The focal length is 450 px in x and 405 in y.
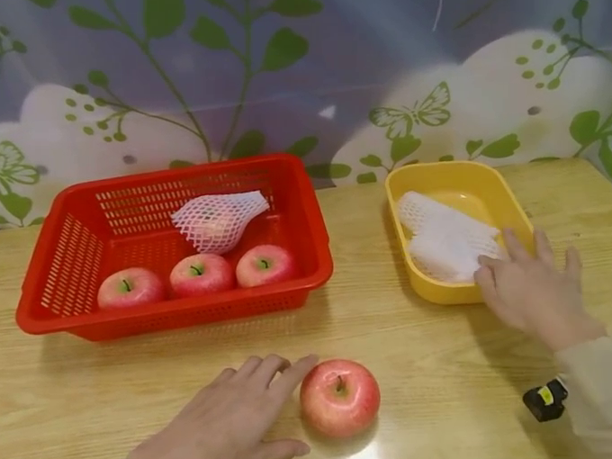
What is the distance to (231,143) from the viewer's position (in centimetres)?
66.0

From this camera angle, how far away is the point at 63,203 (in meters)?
0.609

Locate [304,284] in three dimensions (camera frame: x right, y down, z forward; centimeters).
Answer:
(-0.2, 6.7, 49.6)

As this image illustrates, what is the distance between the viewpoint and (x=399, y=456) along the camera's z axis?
1.450 ft

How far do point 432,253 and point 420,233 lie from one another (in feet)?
0.141

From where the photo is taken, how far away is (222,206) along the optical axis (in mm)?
619

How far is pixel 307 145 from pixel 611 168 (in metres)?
0.463

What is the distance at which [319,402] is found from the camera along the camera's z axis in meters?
0.424

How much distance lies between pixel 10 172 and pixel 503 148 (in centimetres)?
75.7

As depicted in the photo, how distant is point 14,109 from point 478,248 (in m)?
0.650

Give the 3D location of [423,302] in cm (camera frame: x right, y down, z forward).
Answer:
(14.7, 10.1, 56.8)

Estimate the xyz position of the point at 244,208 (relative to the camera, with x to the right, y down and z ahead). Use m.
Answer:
(-0.085, -0.032, 0.621)

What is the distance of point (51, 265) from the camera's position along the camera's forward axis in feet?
1.777

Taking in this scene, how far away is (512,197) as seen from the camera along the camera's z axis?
61.7 centimetres

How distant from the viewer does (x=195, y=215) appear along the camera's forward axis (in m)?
0.607

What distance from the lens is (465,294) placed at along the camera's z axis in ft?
1.685

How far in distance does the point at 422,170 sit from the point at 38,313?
529 millimetres

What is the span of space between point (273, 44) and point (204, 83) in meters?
0.103

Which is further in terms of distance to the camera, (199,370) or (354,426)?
(199,370)
